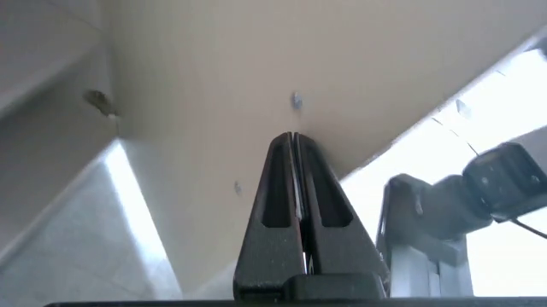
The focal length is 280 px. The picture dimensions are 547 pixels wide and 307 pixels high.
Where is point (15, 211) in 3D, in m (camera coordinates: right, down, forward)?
(-0.457, 0.098, 0.485)

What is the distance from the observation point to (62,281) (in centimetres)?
55.7

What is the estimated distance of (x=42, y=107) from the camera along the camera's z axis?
570 mm

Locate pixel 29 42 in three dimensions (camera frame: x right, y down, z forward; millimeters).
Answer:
(-322, -152, 361)

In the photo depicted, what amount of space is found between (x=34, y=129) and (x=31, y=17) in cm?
26.4

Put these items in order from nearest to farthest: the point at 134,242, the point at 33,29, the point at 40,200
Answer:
the point at 33,29, the point at 40,200, the point at 134,242

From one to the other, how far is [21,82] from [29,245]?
1.328 feet

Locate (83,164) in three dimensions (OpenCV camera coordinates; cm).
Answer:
(-38.9, 1.5, 56.3)

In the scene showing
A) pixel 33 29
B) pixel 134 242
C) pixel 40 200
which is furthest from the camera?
pixel 134 242

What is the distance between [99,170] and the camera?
685mm

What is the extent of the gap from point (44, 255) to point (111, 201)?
161 millimetres

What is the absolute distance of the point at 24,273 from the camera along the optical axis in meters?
0.538

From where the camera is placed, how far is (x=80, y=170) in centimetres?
55.8

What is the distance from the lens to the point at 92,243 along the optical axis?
0.607 meters

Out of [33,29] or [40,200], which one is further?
[40,200]

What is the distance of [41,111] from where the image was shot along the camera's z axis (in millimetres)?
567

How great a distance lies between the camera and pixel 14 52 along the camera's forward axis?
34.6 cm

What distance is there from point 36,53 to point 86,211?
0.396 meters

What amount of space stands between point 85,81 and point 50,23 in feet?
0.462

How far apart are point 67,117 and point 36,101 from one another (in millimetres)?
68

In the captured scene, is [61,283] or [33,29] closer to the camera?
[33,29]

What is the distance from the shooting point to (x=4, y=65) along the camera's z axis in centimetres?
33.4
